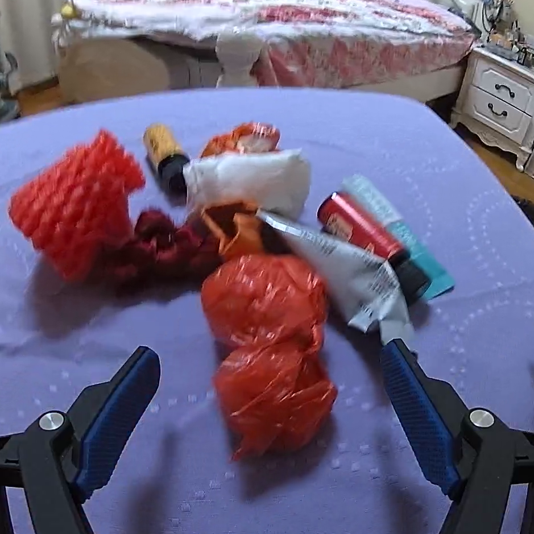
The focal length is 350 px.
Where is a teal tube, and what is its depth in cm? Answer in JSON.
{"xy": [356, 185], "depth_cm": 20.7}
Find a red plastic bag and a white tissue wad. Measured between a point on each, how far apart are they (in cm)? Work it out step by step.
Red plastic bag: at (265, 306), depth ~ 11.1 cm
White tissue wad: at (274, 182), depth ~ 16.6 cm
Gap across the image ~ 5.2 cm
Depth gap = 16.6 - 11.1 = 5.5 cm
Straight-line distance = sqrt(gap across the image**2 + depth gap**2) = sqrt(5.2**2 + 5.5**2) = 7.6 cm
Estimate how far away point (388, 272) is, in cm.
13.5
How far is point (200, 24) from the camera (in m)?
0.647
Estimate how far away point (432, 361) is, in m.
0.139
